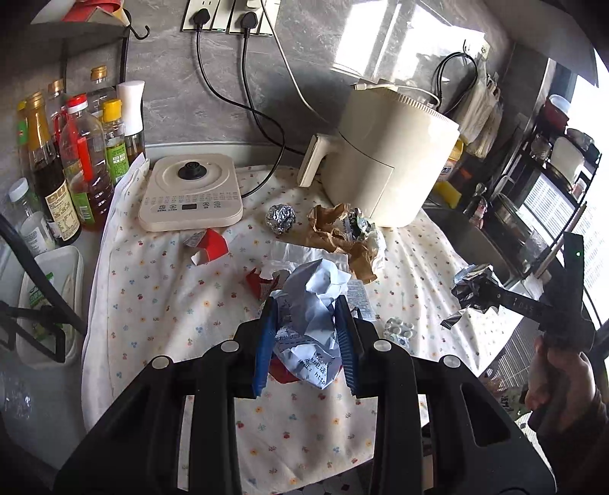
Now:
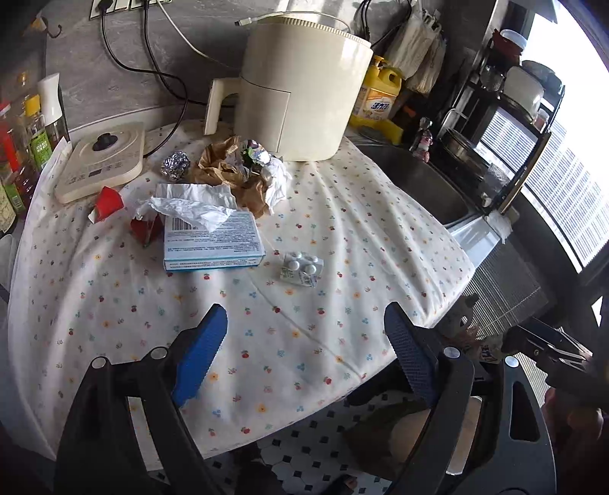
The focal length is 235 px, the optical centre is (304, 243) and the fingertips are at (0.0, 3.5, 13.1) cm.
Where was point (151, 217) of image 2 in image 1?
[275, 277]
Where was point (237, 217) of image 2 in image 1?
[352, 285]
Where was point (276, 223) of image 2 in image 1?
[374, 289]
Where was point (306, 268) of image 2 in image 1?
[405, 333]
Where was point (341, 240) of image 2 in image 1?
[423, 307]
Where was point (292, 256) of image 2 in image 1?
[396, 323]
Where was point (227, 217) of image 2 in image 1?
[347, 285]
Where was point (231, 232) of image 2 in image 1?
[351, 300]
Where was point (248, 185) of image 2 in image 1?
[355, 253]
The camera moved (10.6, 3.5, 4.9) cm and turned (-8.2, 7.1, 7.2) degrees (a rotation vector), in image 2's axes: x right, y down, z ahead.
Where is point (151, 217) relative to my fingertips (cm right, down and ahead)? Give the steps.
Match in image 1: (275, 277)
Lens distortion: too large to triangulate
Estimated depth: about 22.9 cm
Right of the camera: about -17.7 cm
Down from the camera: about -3.1 cm
From the fingertips = (right, down, depth) - fingertips = (-17.7, -3.1, 22.9) - (0.0, 3.5, 13.1) = (-17.7, -6.6, 9.8) cm
Between the fingers? no
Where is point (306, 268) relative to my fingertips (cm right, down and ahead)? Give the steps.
Match in image 1: (405, 333)
Lens distortion: too large to triangulate
Estimated depth: about 24.8 cm
Right of the camera = (x - centre x) * depth / focal length = (306 - 304) * 24.8 / 235 = 0.2 cm
Down from the camera = (y - centre y) * depth / focal length = (268 - 243) * 24.8 / 235 = 2.6 cm
From the fingertips = (right, down, depth) - fingertips = (0.2, 2.6, 24.8) - (0.0, 3.5, 13.1) = (0.2, -0.9, 11.7) cm
Between the fingers? no
